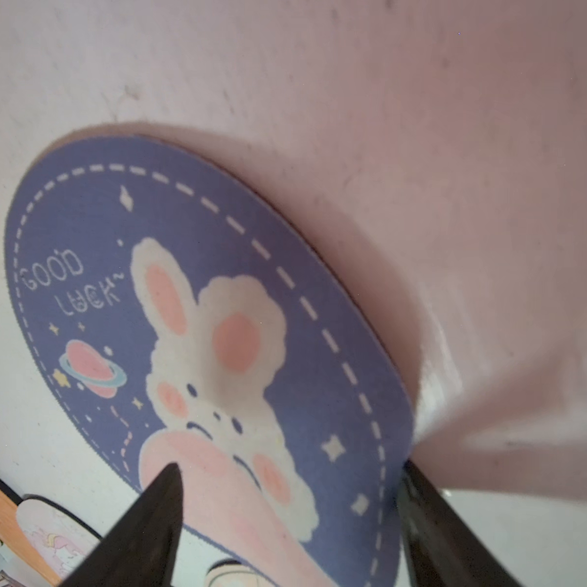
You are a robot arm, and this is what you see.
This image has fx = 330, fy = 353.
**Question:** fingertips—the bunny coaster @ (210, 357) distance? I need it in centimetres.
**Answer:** 4.3 cm.

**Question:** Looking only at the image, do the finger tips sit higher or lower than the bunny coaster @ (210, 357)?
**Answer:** Lower.

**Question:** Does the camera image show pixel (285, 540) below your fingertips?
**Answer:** Yes.

